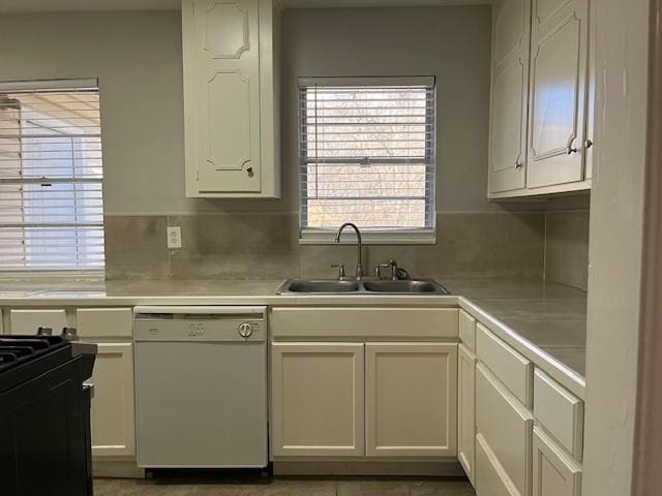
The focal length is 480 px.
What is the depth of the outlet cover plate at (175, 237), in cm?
271.1
